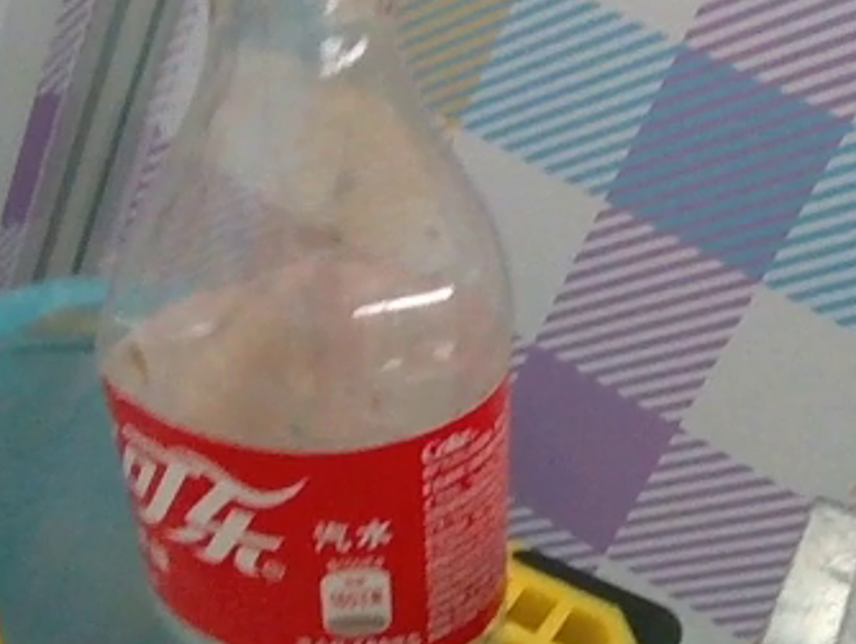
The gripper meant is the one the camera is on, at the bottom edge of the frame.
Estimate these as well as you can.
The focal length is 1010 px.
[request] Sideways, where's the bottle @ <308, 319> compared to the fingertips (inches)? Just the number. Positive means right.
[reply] -0.7
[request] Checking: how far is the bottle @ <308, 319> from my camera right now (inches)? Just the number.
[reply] 5.5
